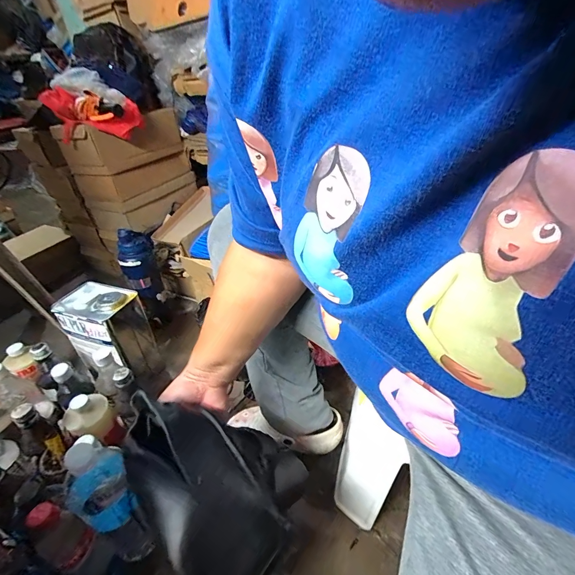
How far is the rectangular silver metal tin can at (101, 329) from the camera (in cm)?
77.6
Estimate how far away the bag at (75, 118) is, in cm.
89.6
